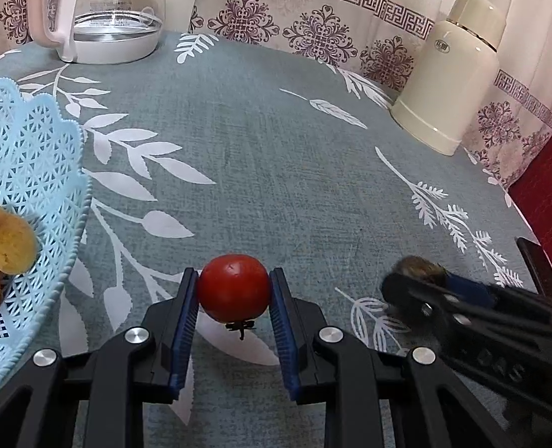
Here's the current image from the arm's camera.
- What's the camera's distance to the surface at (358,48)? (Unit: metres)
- Depth: 0.51 metres.
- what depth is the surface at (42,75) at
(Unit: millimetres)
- Its depth is about 224 millimetres.
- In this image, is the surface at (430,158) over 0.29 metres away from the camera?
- Yes
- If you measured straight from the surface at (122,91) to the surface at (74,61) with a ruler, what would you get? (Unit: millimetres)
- 122 millimetres or so.
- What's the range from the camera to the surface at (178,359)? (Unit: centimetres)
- I'd say 7 centimetres.
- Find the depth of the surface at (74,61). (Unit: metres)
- Roughly 0.27 metres from the viewpoint.
